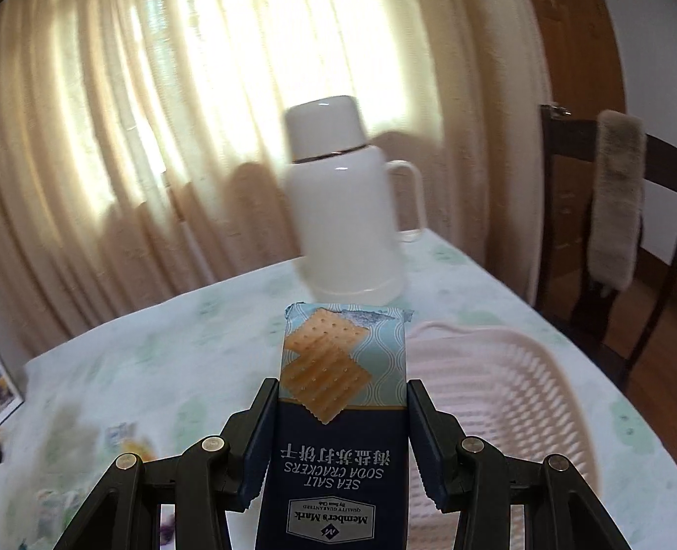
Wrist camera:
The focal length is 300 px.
Input: Could you figure out which of the spot at (330,331) and the spot at (480,304) is farther away?
Output: The spot at (480,304).
Input: Could you figure out which of the spot at (388,189) and the spot at (331,458) is farther away?
Output: The spot at (388,189).
Input: Could you figure out which of the spot at (339,402) and the spot at (522,403) is farther away?
Output: The spot at (522,403).
Input: I want to know how far the spot at (98,183) is from the camera.
Output: 71.8 centimetres.
Input: Estimate the true distance between the spot at (331,458) and the spot at (522,403).
Output: 16.4 centimetres.
Input: If I drew a straight line from the spot at (480,304) to the spot at (98,183), how long would it be?
Output: 106.7 centimetres.
Input: In the actual world, the spot at (330,331) is how far from the spot at (388,189)?
Output: 24.2 centimetres.
